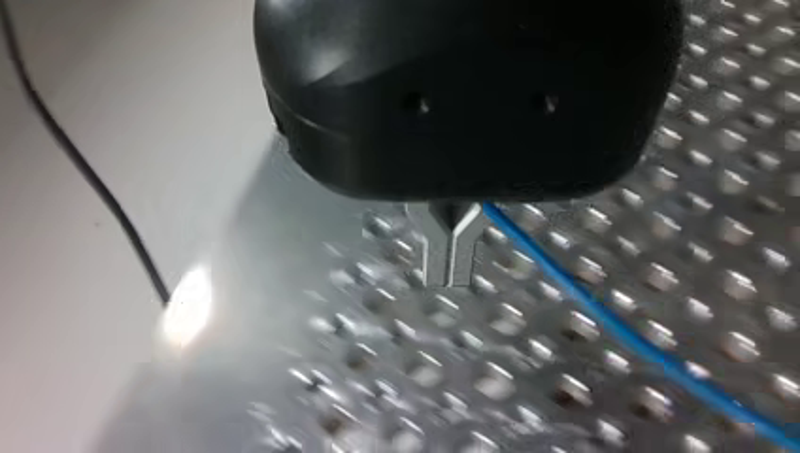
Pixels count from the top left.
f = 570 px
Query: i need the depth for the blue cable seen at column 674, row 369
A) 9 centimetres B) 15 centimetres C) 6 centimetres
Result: B
